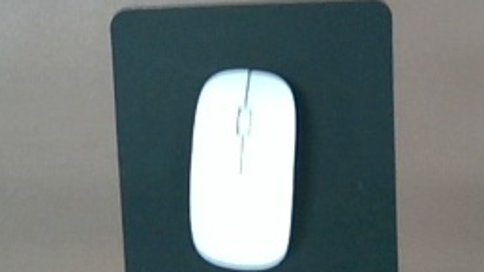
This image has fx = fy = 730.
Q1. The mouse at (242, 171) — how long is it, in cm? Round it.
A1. 11 cm.

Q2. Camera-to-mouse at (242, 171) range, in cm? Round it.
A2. 40 cm.

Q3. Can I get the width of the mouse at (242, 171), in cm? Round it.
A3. 6 cm.

